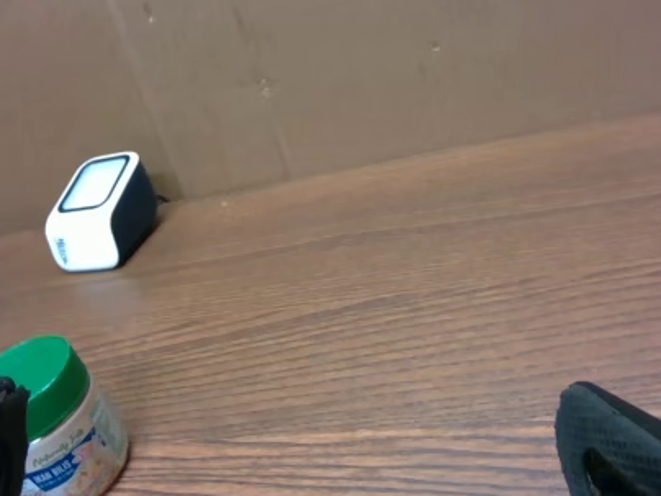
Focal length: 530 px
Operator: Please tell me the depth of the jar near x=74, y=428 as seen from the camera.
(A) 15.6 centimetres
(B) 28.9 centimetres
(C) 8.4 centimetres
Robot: B
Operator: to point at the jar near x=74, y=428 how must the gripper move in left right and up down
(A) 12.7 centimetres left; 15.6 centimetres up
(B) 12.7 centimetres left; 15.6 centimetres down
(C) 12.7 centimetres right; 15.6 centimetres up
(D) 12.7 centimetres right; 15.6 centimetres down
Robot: B
